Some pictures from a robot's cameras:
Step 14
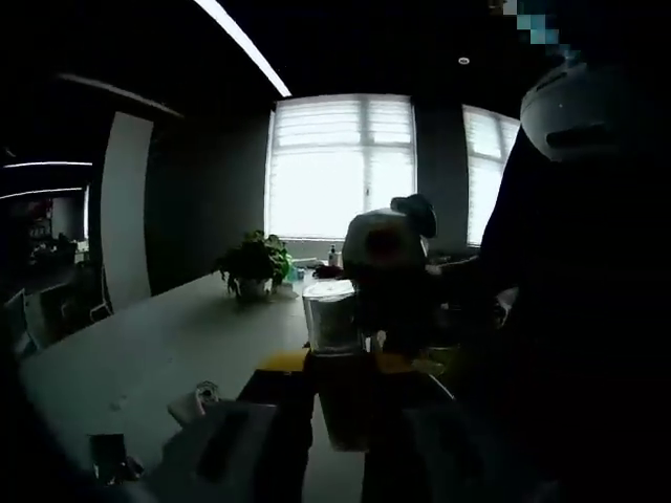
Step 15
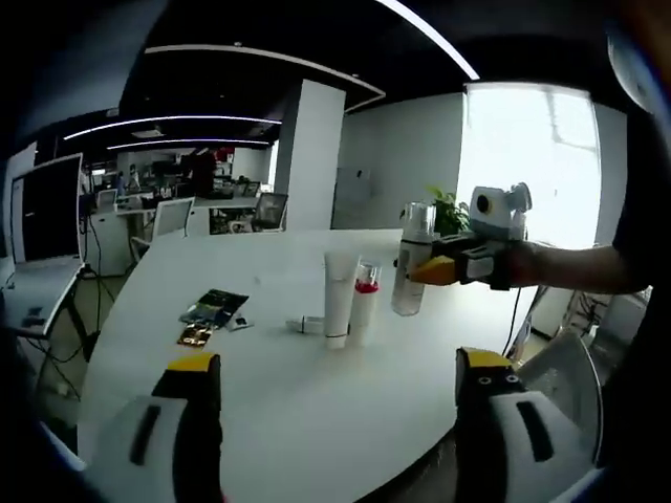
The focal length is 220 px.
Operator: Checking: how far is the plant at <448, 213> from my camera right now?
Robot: approximately 3.3 ft
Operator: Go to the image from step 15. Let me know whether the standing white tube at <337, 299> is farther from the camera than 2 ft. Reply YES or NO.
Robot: NO
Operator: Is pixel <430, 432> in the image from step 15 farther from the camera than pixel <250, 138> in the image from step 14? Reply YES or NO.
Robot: NO
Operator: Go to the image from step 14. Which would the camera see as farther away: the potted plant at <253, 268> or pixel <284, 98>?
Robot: pixel <284, 98>
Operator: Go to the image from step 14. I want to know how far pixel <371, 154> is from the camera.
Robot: approximately 7.7 ft
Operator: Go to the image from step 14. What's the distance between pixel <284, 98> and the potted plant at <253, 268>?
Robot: approximately 7.9 ft
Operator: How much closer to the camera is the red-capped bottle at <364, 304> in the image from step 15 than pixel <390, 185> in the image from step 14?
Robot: 6.5 ft
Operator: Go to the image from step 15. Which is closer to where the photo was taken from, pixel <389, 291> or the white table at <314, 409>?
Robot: the white table at <314, 409>
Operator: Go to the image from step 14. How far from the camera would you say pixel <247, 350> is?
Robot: approximately 2.0 ft
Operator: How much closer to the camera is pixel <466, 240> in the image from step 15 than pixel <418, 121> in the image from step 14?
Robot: 6.2 ft
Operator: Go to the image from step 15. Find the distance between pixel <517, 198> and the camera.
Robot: approximately 0.7 ft
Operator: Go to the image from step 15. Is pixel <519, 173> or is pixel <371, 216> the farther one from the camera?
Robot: pixel <371, 216>
